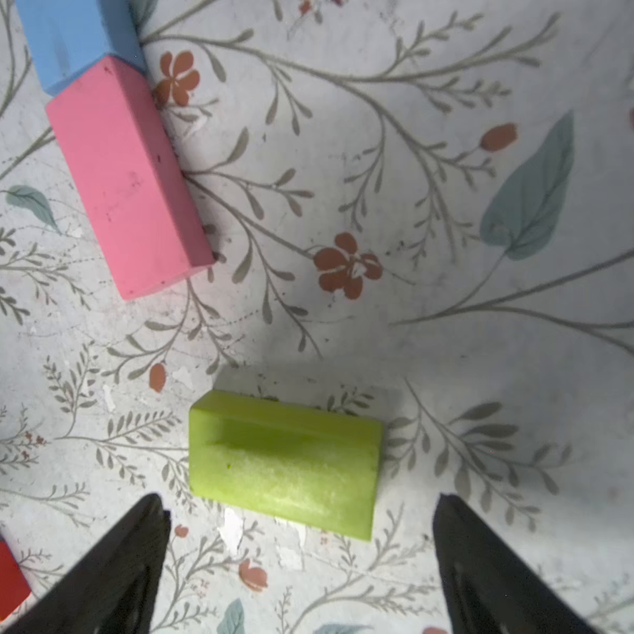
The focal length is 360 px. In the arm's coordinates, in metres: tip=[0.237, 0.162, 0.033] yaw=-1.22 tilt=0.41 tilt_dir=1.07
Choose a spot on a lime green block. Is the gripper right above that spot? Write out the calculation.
Lime green block: pixel (286, 460)
Going straight down, the gripper lands at: (316, 487)
Offset right in the picture ≈ -0.010 m
Offset up in the picture ≈ 0.006 m
Picture right, in the arm's axes = (cos(yaw), sin(yaw)) = (cos(-1.22), sin(-1.22)) = (0.344, -0.939)
Picture up, in the arm's axes = (-sin(yaw), cos(yaw)) = (0.939, 0.344)
Move = offset right * picture right + offset up * picture up = -0.010 * (0.344, -0.939) + 0.006 * (0.939, 0.344) = (0.002, 0.011) m
New position = tip + move = (0.237, 0.162) + (0.002, 0.011) = (0.239, 0.173) m
Length of the move = sqrt(0.002^2 + 0.011^2) = 0.011 m
Lined up (within 0.02 m)? 0.011 < 0.02, so yes
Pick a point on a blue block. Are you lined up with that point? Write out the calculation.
Blue block: pixel (74, 31)
Going straight down, the gripper lands at: (316, 487)
Offset right in the picture ≈ -0.071 m
Offset up in the picture ≈ 0.122 m
Picture right, in the arm's axes = (cos(yaw), sin(yaw)) = (cos(-1.22), sin(-1.22)) = (0.344, -0.939)
Picture up, in the arm's axes = (-sin(yaw), cos(yaw)) = (0.939, 0.344)
Move = offset right * picture right + offset up * picture up = -0.071 * (0.344, -0.939) + 0.122 * (0.939, 0.344) = (0.090, 0.109) m
New position = tip + move = (0.237, 0.162) + (0.090, 0.109) = (0.327, 0.271) m
Length of the move = sqrt(0.090^2 + 0.109^2) = 0.141 m
Lined up (within 0.02 m)? 0.141 >= 0.02, so no
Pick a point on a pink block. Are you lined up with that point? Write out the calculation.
Pink block: pixel (103, 115)
Going straight down, the gripper lands at: (316, 487)
Offset right in the picture ≈ -0.064 m
Offset up in the picture ≈ 0.101 m
Picture right, in the arm's axes = (cos(yaw), sin(yaw)) = (cos(-1.22), sin(-1.22)) = (0.344, -0.939)
Picture up, in the arm's axes = (-sin(yaw), cos(yaw)) = (0.939, 0.344)
Move = offset right * picture right + offset up * picture up = -0.064 * (0.344, -0.939) + 0.101 * (0.939, 0.344) = (0.073, 0.095) m
New position = tip + move = (0.237, 0.162) + (0.073, 0.095) = (0.310, 0.257) m
Length of the move = sqrt(0.073^2 + 0.095^2) = 0.120 m
Lined up (within 0.02 m)? 0.120 >= 0.02, so no
